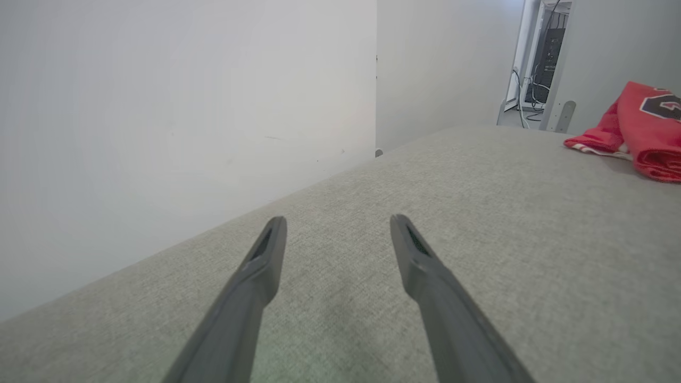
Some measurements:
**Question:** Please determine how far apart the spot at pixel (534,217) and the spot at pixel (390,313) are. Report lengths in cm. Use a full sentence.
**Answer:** The vector from the spot at pixel (534,217) to the spot at pixel (390,313) has a length of 13.2 cm.

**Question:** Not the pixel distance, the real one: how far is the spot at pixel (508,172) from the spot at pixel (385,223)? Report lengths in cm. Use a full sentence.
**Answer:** The 3D distance between the spot at pixel (508,172) and the spot at pixel (385,223) comes to 14.9 cm.

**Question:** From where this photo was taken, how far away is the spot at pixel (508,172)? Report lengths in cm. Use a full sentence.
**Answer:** In camera coordinates, the spot at pixel (508,172) has a depth of 25.1 cm.

